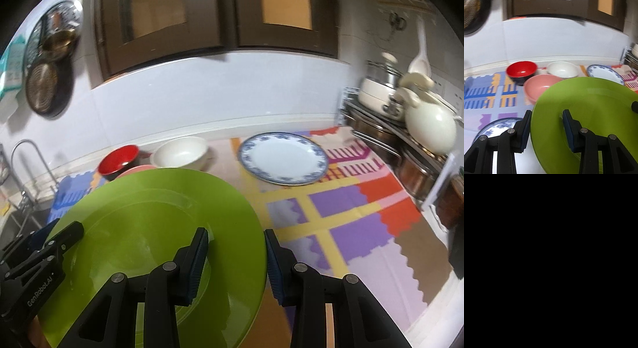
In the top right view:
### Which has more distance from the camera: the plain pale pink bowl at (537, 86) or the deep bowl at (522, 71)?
The deep bowl

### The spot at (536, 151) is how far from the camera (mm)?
82mm

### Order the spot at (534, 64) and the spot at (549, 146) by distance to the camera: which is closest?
The spot at (549, 146)

